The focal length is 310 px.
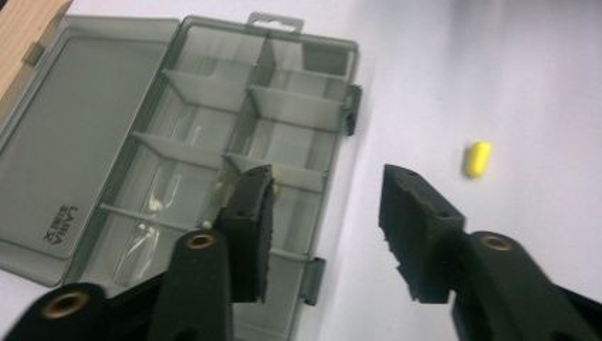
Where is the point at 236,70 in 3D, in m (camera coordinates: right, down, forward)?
(-0.054, -0.084, 0.257)

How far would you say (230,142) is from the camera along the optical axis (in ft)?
0.64

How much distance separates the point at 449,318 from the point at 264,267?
16.4 cm

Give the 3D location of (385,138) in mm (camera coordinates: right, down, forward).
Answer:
(64, -24, 233)

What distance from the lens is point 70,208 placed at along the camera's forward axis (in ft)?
0.69

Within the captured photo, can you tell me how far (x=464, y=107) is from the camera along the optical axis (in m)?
0.24

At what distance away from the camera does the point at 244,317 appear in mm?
197

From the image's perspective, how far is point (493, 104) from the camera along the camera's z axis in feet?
0.78

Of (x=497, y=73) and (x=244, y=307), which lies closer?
(x=244, y=307)

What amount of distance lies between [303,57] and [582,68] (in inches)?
8.84

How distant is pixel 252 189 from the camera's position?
0.09 m

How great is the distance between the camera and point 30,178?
22.9cm

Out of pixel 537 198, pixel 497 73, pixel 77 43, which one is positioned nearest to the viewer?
pixel 537 198

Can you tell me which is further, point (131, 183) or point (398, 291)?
point (131, 183)

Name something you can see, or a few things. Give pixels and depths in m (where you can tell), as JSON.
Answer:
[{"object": "box", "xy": [213, 142]}, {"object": "loose plug", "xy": [477, 158], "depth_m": 0.214}]

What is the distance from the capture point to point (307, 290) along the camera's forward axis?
170mm

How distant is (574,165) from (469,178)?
0.253 ft

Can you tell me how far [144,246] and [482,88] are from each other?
0.919 ft
